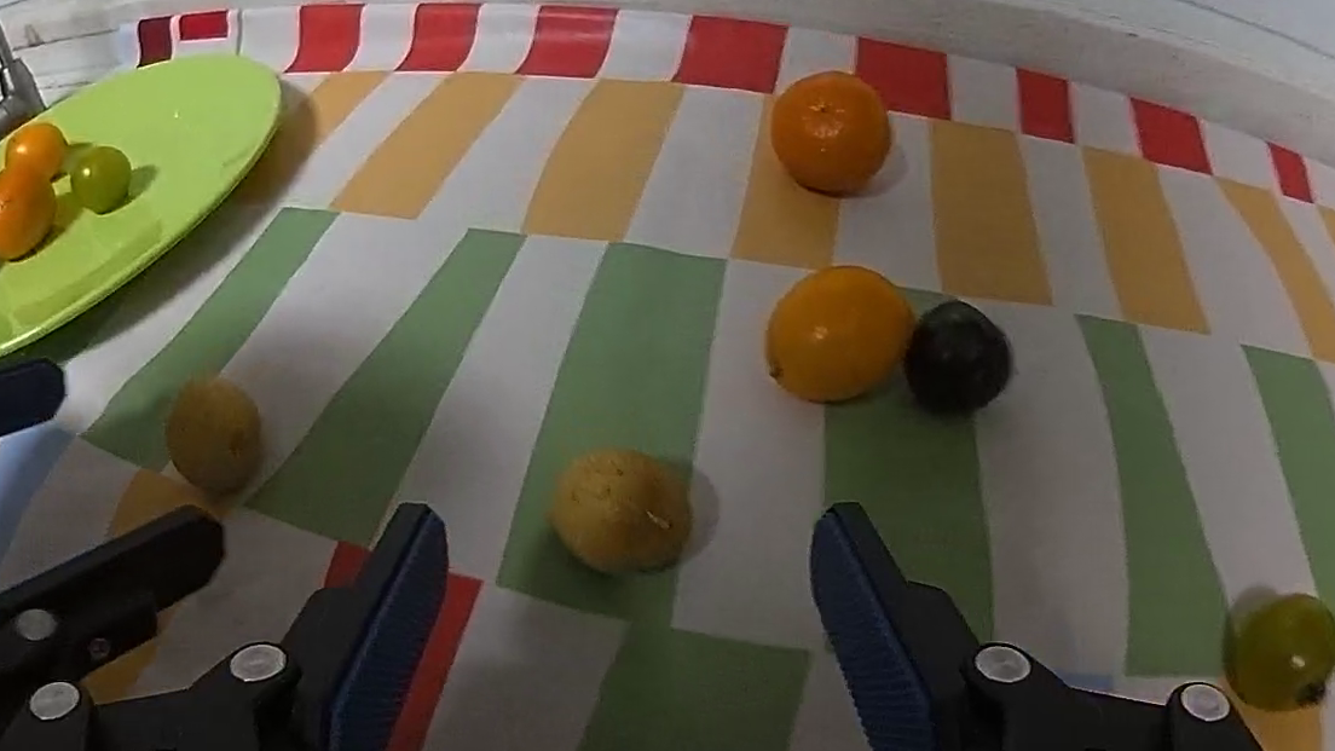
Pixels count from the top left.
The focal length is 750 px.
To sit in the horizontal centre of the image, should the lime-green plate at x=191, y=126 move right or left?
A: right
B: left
A: right
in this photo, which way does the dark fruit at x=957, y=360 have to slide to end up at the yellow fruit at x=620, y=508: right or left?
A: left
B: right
A: left
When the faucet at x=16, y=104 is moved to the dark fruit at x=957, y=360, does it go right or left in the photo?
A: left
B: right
B: right
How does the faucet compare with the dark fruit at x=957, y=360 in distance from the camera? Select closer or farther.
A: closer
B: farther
B: farther
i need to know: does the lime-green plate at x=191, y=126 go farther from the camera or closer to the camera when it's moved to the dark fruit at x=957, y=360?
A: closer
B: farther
A: closer
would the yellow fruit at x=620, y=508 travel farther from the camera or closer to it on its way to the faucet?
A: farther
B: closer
A: farther
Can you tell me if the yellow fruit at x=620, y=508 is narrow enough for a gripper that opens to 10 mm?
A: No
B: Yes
A: No
